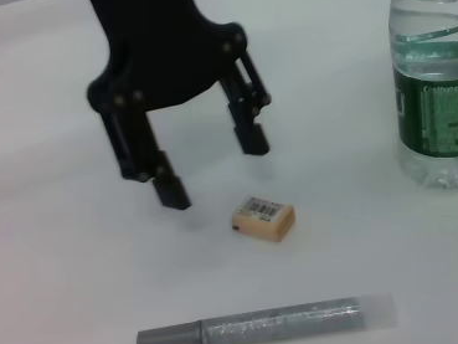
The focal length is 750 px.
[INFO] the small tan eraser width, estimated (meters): 0.025
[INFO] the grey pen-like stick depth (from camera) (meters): 0.380
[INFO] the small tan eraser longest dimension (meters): 0.036
